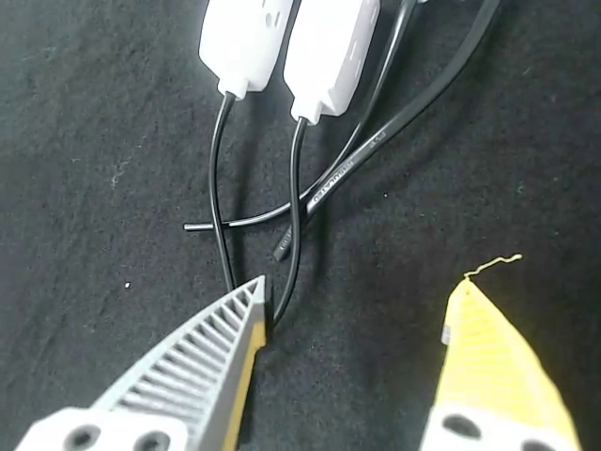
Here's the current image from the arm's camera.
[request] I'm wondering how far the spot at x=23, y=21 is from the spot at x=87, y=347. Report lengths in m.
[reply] about 0.225 metres
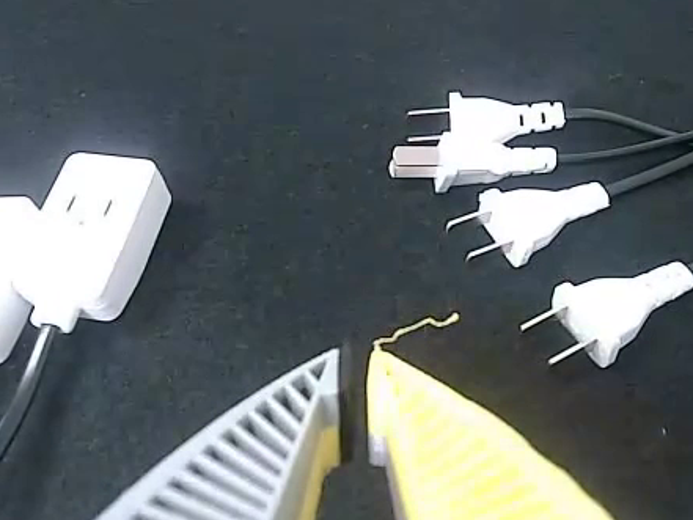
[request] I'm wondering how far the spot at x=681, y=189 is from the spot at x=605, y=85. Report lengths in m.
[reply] about 0.056 metres
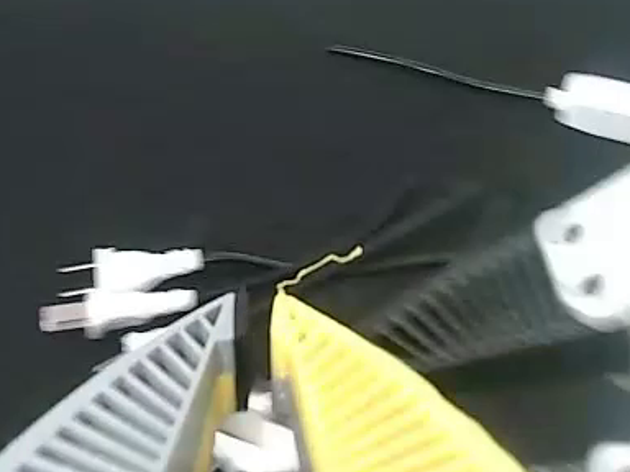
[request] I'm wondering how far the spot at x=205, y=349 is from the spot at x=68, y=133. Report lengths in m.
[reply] about 0.306 metres
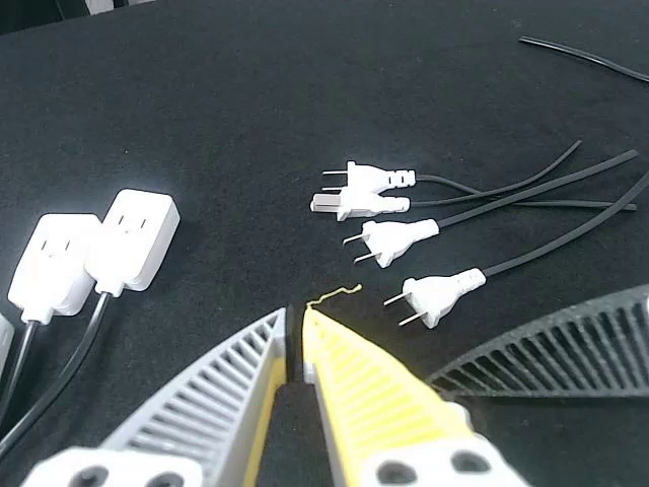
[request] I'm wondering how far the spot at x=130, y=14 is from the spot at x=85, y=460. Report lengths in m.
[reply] about 0.420 metres
